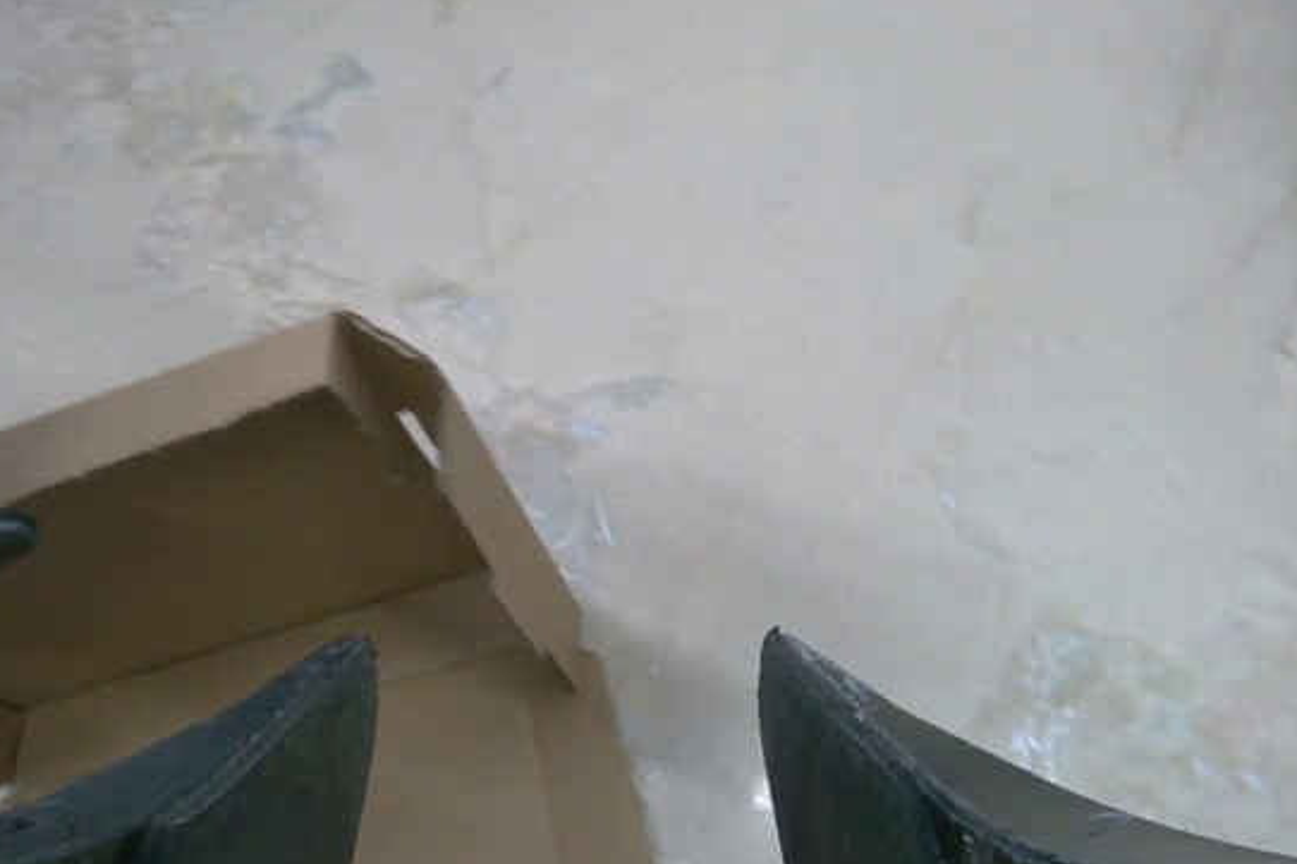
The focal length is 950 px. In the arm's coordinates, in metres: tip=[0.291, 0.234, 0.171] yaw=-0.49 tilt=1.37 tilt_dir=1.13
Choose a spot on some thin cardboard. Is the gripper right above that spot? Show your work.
Thin cardboard: at (242, 508)
Going straight down, the gripper lands at: (687, 835)
Error right in the image ≈ -0.100 m
Error up in the image ≈ 0.068 m
Image right, in the arm's axes = (cos(yaw), sin(yaw)) = (cos(-0.49), sin(-0.49)) = (0.882, -0.471)
Image up, in the arm's axes = (-sin(yaw), cos(yaw)) = (0.471, 0.882)
Move = error right × image right + error up × image up = -0.100 × (0.882, -0.471) + 0.068 × (0.471, 0.882) = (-0.056, 0.107) m
Goal = tip + move = (0.291, 0.234) + (-0.056, 0.107) = (0.235, 0.341) m
Distance to move = √((-0.056)² + 0.107²) = 0.121 m
Lined up (within 0.02 m)? 0.121 ≥ 0.02, so no
